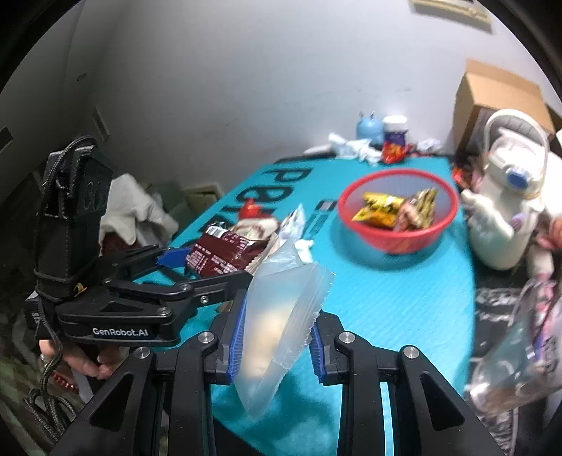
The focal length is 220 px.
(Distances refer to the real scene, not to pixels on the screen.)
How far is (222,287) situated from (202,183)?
3.823 ft

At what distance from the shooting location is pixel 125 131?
4.012 ft

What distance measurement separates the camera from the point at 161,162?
124.8cm

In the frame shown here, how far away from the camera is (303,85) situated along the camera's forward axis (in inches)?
21.62

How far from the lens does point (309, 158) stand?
648 millimetres

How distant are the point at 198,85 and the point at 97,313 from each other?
38.37 inches

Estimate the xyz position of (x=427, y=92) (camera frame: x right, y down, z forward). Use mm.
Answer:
(406, -396, 371)

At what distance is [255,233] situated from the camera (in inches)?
13.22

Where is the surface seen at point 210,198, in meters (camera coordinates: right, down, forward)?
(-0.373, -0.232, 1.165)

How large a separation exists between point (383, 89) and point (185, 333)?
0.722 m

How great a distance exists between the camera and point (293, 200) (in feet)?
1.545

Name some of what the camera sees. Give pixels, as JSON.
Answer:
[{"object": "clear frosted snack pouch", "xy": [281, 315]}]

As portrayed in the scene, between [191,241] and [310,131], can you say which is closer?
[191,241]

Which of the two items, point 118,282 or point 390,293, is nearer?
point 118,282

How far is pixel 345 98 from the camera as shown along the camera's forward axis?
1.703 feet

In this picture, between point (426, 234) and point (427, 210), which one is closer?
point (426, 234)

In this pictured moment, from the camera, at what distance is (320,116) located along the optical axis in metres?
0.600

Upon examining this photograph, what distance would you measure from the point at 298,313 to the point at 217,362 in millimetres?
41
